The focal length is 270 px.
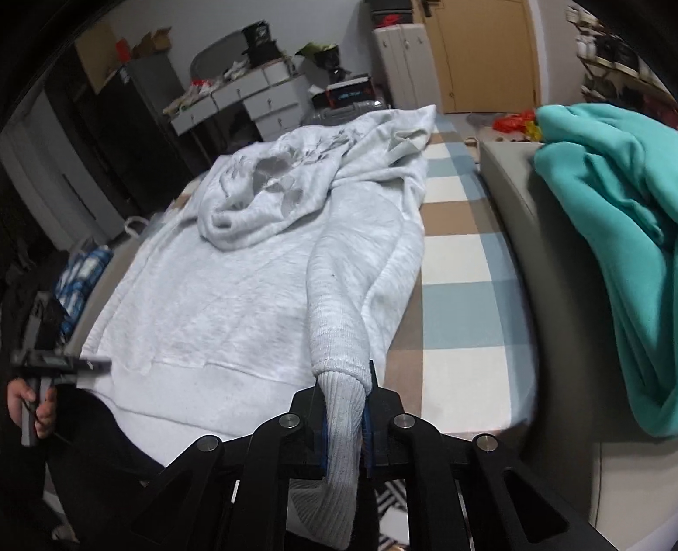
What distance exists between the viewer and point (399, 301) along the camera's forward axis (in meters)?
0.195

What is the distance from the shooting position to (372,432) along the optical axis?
0.077 m

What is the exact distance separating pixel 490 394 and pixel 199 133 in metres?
2.202

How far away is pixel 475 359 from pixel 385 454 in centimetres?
13.5

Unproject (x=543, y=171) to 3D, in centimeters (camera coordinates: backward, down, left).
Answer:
(-16.9, -9.5, -17.5)

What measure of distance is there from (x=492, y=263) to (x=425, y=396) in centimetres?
13.9

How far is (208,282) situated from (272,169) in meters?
0.201

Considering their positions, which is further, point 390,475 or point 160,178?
point 160,178

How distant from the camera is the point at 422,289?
227mm

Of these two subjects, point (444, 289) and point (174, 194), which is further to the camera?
point (174, 194)

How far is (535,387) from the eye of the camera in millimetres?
141

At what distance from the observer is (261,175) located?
38.1cm

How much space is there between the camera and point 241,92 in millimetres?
1280

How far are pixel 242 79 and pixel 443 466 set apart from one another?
5.922 ft

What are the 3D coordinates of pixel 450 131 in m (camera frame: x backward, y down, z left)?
(-0.440, -0.287, -0.214)

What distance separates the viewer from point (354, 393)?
0.098m

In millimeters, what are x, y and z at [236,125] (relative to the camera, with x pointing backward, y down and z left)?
(-1743, -1179, 792)

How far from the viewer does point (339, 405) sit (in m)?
0.093

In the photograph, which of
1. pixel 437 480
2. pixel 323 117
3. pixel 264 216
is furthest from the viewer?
pixel 323 117

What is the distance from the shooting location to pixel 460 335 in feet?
0.616

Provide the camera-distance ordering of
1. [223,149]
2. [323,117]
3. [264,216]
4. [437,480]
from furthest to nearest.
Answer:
[223,149]
[323,117]
[264,216]
[437,480]

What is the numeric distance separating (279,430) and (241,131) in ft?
6.628

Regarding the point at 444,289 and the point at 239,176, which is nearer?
the point at 444,289
